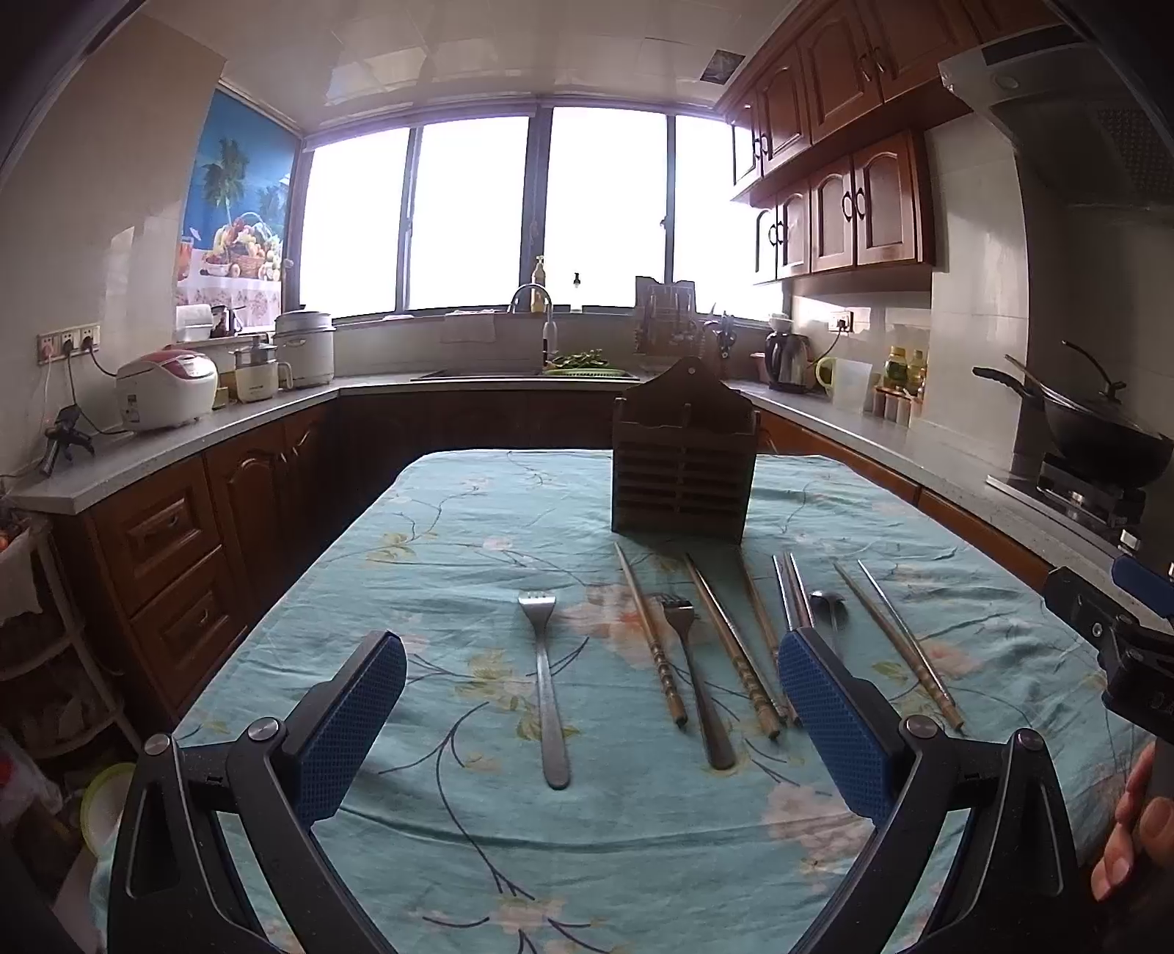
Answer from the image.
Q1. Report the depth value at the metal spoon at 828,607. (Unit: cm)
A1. 34.5cm

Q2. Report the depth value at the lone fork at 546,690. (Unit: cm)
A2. 26.1cm

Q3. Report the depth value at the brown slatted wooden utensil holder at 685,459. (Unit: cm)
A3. 44.6cm

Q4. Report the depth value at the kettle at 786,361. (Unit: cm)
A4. 163.4cm

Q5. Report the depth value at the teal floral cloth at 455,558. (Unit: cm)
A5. 41.4cm

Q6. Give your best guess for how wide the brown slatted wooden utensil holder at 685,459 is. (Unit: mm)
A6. 146mm

